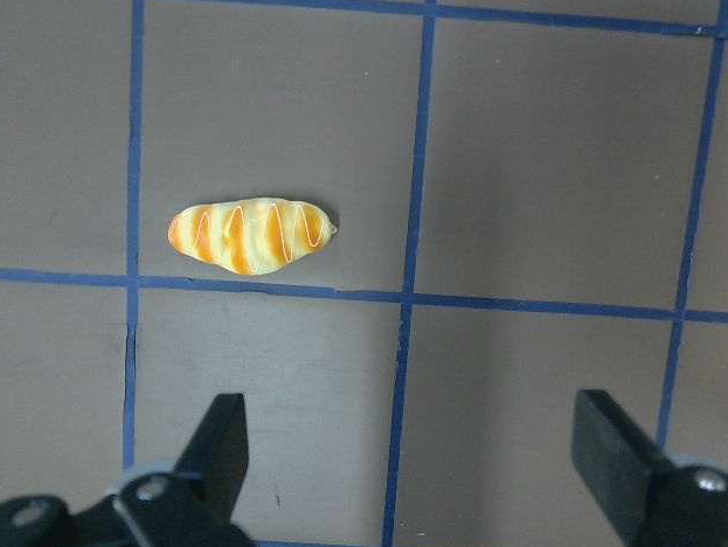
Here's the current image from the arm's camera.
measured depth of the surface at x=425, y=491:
50 cm
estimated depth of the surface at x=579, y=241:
47 cm
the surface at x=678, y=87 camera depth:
45 cm
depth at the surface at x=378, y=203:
47 cm
